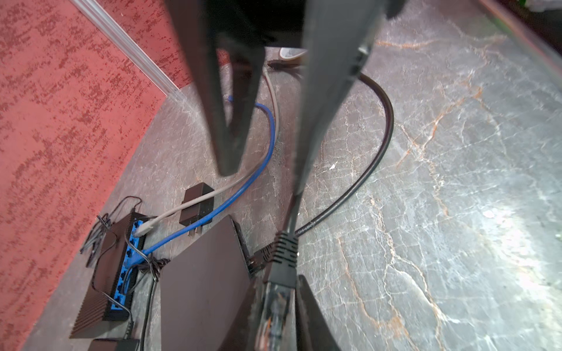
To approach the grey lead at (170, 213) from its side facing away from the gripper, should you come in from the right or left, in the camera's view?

Left

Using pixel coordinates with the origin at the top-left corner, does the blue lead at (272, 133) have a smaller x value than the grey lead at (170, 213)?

No

